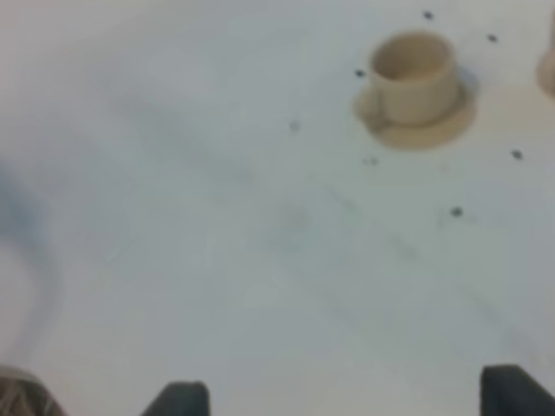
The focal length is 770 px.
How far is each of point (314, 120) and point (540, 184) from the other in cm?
16.2

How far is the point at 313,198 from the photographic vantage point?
48.6 centimetres

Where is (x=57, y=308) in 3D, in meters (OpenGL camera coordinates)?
(-0.134, -0.061, -0.476)

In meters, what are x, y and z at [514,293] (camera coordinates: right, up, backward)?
(0.126, -0.045, -0.404)

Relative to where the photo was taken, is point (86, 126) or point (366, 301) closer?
point (366, 301)

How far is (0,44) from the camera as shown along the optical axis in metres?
0.700

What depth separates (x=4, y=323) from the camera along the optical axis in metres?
0.478

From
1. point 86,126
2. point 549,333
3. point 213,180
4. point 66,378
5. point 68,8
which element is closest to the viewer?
point 549,333

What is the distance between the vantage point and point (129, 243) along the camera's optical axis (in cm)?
49.8

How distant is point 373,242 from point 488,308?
80mm

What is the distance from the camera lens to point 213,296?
0.452 metres

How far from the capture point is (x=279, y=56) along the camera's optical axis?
1.946 feet

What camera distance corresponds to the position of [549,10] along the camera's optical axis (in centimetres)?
55.2

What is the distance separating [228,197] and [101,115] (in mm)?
152

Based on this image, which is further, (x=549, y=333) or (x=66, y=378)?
(x=66, y=378)

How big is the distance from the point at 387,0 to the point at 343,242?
9.59 inches

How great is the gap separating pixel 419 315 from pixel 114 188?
239mm

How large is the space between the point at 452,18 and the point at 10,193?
0.346 metres

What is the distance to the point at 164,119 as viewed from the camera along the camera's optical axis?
57.5cm

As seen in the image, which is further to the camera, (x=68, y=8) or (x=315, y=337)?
(x=68, y=8)

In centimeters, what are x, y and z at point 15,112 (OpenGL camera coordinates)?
(-20.7, 7.5, -62.4)

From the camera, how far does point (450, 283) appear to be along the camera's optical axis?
418 mm

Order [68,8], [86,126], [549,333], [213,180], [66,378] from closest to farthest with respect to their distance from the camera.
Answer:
[549,333], [66,378], [213,180], [86,126], [68,8]
